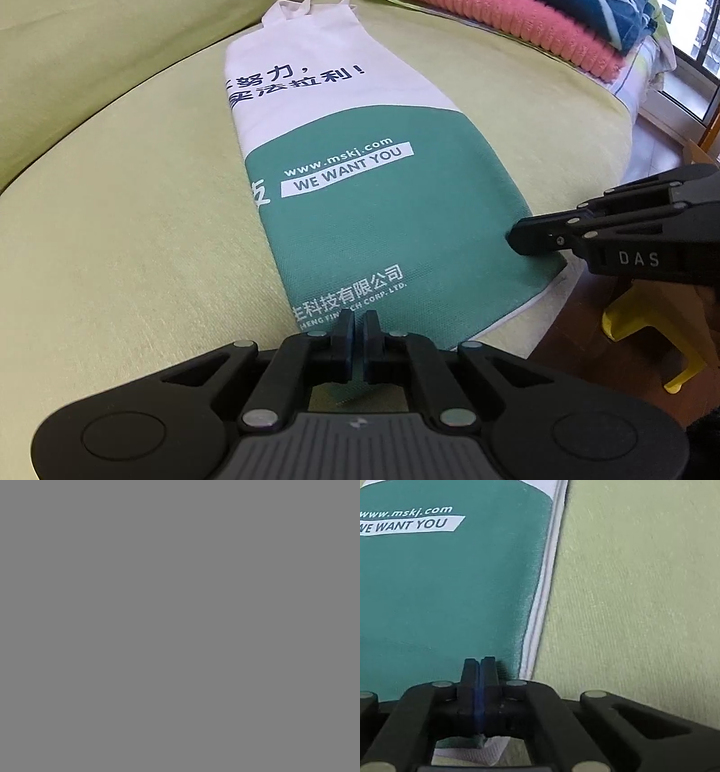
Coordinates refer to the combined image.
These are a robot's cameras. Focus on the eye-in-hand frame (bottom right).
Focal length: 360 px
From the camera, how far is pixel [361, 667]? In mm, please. Depth: 185 mm.
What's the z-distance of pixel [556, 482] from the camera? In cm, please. Looks like 22.6 cm.
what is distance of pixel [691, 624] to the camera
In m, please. Close to 0.182 m.
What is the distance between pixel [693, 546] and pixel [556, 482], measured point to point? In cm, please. 9.6 cm or so.
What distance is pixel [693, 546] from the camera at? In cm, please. Its depth is about 20.6 cm.
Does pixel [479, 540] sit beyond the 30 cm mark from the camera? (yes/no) no
